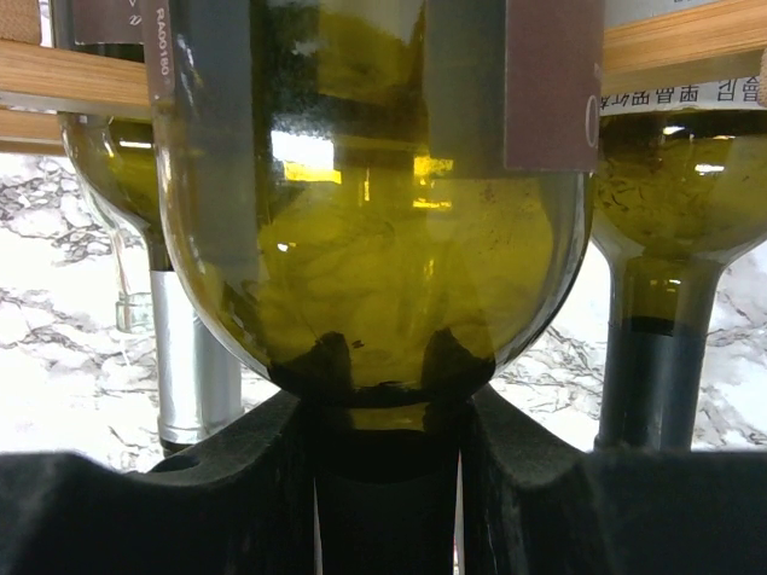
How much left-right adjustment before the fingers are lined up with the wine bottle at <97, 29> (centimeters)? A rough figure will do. 7 centimeters left, more or less.
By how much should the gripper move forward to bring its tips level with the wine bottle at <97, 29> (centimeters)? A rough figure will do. 4 centimeters more.
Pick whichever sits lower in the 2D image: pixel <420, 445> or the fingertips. Pixel <420, 445> is lower in the 2D image.
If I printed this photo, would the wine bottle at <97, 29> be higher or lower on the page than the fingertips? The wine bottle at <97, 29> is higher in the photo.
